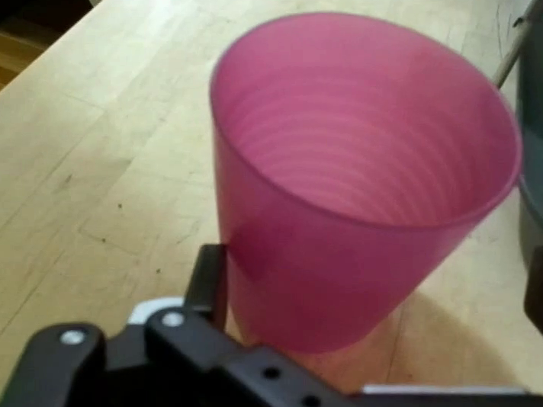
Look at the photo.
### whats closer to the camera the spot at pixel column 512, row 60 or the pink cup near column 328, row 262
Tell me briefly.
It's the pink cup near column 328, row 262.

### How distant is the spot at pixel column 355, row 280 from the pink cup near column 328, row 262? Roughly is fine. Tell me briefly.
Looks like 10 mm.

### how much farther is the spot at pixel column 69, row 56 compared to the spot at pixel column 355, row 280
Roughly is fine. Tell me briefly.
by 123 mm

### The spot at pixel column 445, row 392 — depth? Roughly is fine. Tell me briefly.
96 mm.

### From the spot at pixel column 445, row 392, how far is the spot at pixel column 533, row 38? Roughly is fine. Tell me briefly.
roughly 195 mm

